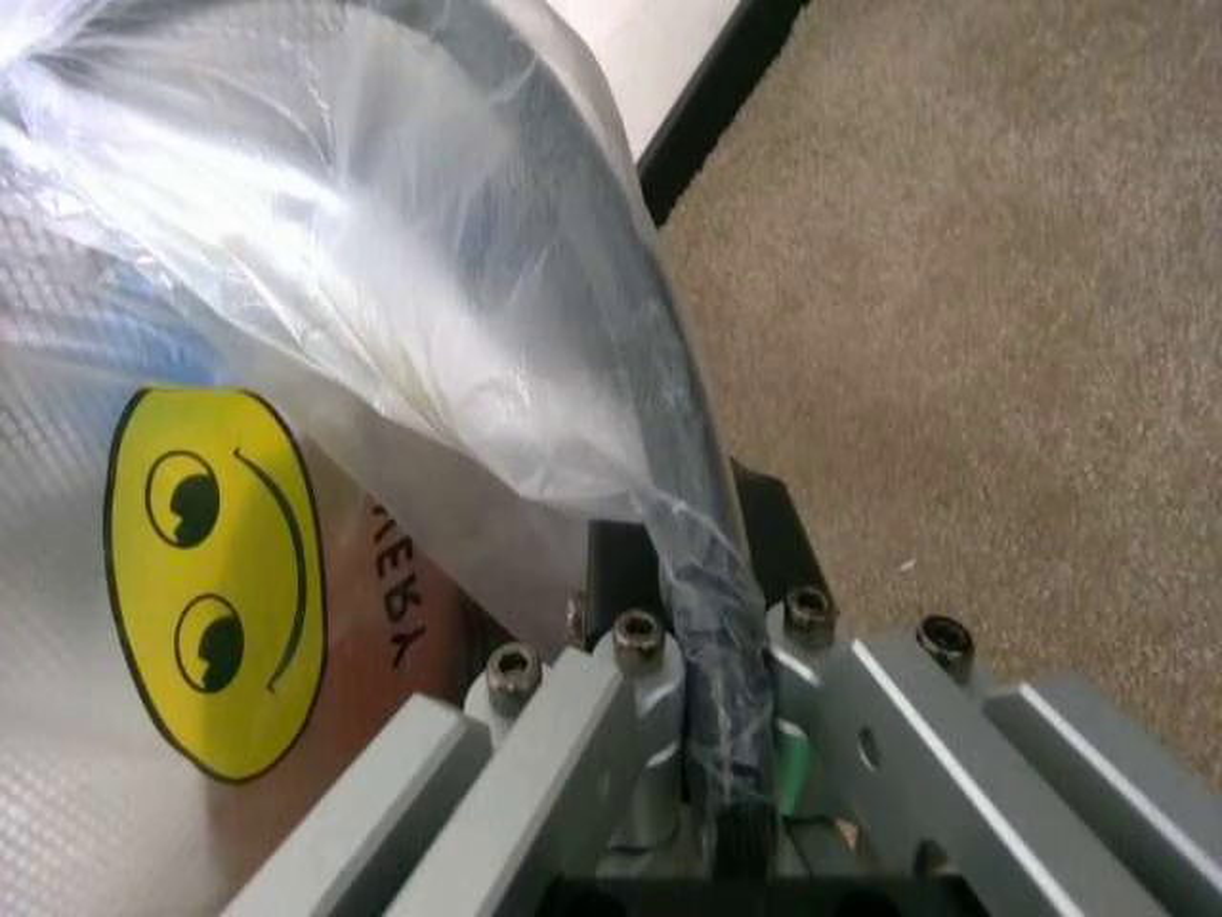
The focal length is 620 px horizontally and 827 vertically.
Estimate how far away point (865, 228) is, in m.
0.425
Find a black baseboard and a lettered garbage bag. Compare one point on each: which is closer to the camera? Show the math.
Black baseboard: at (753, 39), depth ≈ 49.7 cm
Lettered garbage bag: at (333, 285), depth ≈ 11.4 cm
Depths: 11.4 < 49.7
Closer to the camera: lettered garbage bag
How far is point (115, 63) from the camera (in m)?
0.120
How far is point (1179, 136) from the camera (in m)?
0.326
